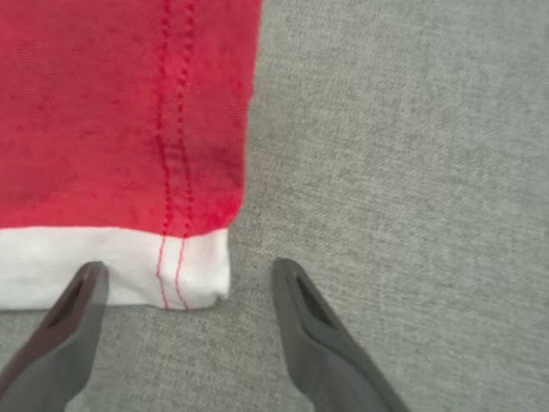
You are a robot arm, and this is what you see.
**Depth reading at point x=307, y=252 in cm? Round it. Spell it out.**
Eleven centimetres

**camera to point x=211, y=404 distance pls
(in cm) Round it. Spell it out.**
Nine centimetres

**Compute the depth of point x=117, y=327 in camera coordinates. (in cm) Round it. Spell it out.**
Ten centimetres

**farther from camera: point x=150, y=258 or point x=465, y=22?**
Point x=465, y=22

